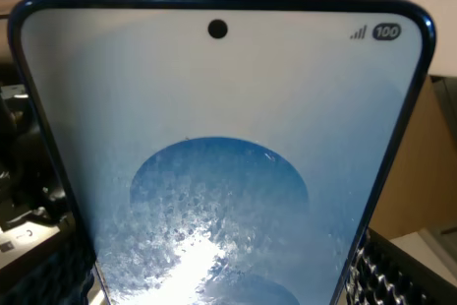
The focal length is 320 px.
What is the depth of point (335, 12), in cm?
5.8
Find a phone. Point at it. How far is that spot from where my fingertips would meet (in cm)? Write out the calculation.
Where the fingertips would meet: at (220, 241), depth ≈ 9.5 cm
Phone: at (224, 98), depth ≈ 6.7 cm
Forward = object depth - fingertip depth = 6.7 - 9.5 = -2.8 cm
Right of the fingertips ≈ 0.1 cm
Down from the fingertips ≈ -4.0 cm
Straight-line distance = √(forward² + right² + down²) = √((-2.8)² + 0.1² + (-4.0)²) = 4.9 cm
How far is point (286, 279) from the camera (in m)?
0.097
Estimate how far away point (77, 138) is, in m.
0.073
